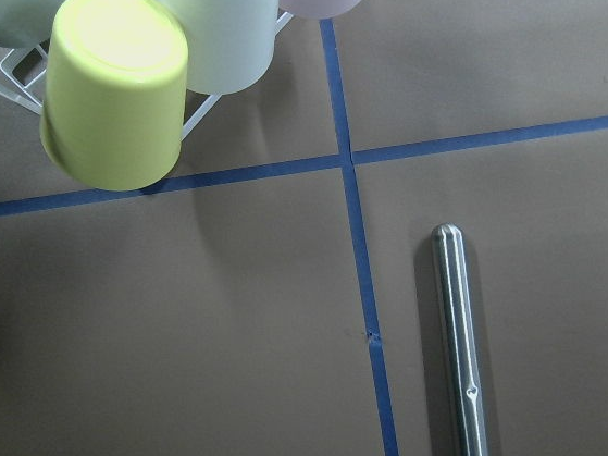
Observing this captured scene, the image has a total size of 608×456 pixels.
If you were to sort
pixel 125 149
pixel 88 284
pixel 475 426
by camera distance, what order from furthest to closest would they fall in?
pixel 88 284 > pixel 475 426 > pixel 125 149

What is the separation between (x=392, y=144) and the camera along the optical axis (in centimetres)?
37.8

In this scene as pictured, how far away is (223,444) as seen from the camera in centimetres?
36.3

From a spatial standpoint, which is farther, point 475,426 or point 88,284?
point 88,284

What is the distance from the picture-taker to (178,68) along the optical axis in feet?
0.772

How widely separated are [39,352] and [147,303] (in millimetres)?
84

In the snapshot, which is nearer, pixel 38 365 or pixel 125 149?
pixel 125 149

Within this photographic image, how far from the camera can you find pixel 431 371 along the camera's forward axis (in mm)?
367

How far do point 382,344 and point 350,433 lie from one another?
69 millimetres

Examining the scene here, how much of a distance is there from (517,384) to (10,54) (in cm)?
44.4

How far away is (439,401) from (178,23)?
300 mm

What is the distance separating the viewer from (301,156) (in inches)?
14.84

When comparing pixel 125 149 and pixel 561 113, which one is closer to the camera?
pixel 125 149

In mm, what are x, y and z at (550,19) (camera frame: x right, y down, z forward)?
(188, -159, 384)

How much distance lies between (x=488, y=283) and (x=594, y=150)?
0.424 feet

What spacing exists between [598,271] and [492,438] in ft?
0.483

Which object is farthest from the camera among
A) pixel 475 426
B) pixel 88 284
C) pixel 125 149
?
pixel 88 284

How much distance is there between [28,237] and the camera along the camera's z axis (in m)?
0.372

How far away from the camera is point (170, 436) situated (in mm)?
363

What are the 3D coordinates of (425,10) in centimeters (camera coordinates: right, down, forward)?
(9.2, -16.4, 38.4)

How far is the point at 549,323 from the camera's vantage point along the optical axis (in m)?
0.369

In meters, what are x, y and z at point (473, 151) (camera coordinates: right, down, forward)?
(0.127, -0.057, 0.377)

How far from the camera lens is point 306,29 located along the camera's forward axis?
383 millimetres
